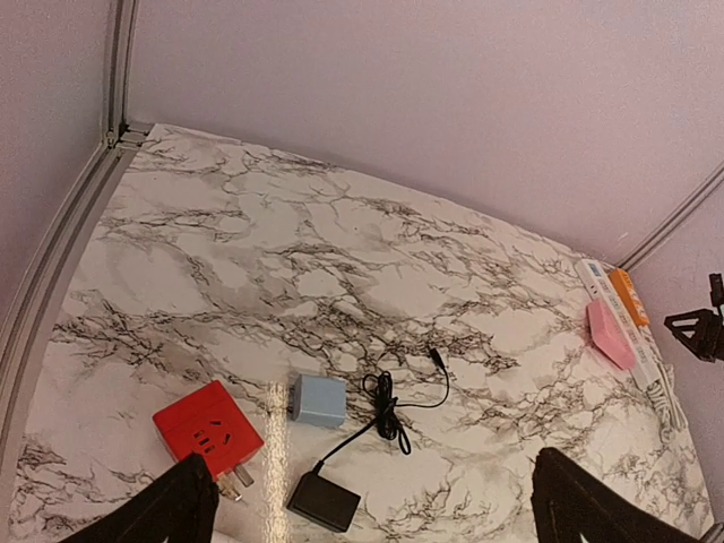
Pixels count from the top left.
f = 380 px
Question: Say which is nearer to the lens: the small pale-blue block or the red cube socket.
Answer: the red cube socket

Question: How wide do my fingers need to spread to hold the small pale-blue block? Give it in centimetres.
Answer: 4.5 centimeters

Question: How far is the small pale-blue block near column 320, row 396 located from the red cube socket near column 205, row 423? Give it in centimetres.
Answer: 11.2 centimeters

